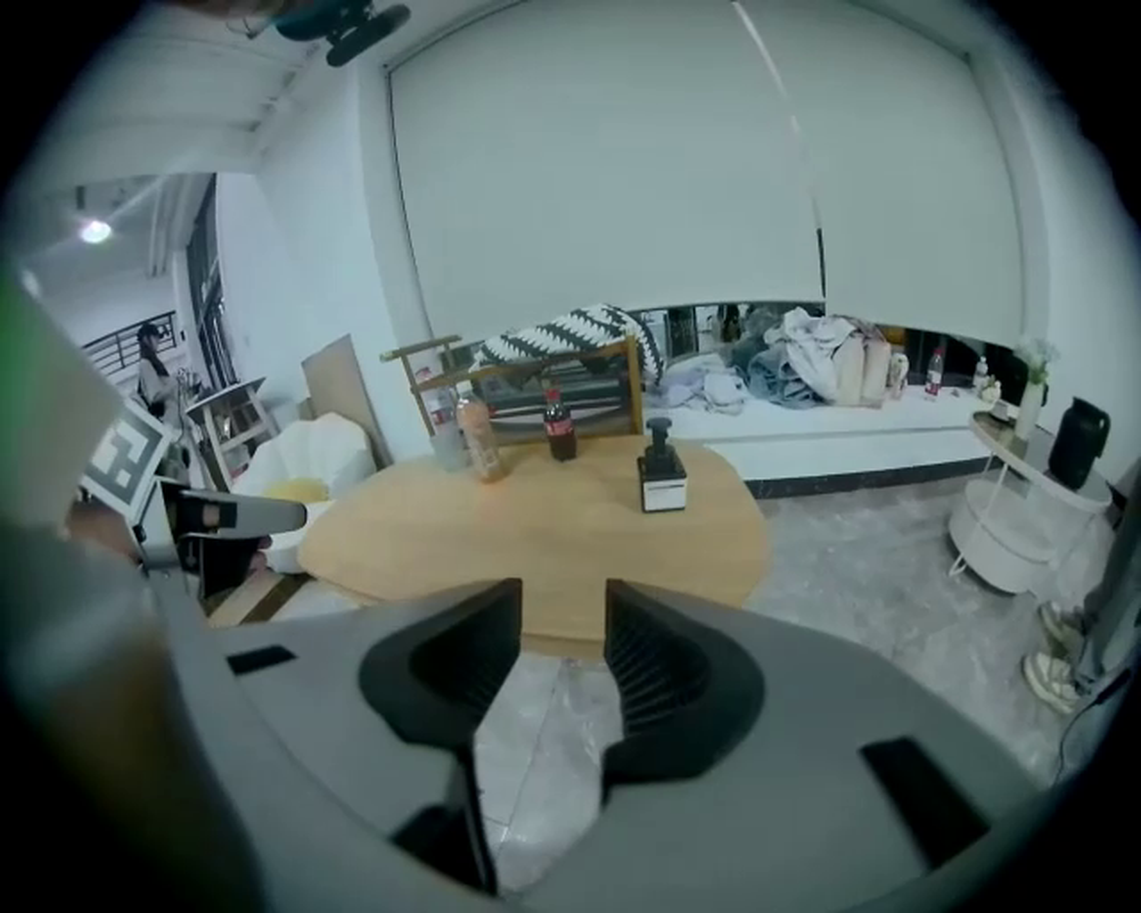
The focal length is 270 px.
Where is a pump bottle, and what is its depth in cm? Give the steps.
Location: (664, 473)
Edges: (637, 467), (681, 463)
Size in pixels = sqrt((681 - 637)^2 + (467 - 463)^2) = 44 px
Real size: about 6.6 cm
Distance = focal length * real size / size in pixels = 270 * 6.6 / 44 = 40.5 cm
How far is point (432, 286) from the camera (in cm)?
108.9
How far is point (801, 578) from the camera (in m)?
0.63
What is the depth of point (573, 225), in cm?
84.3
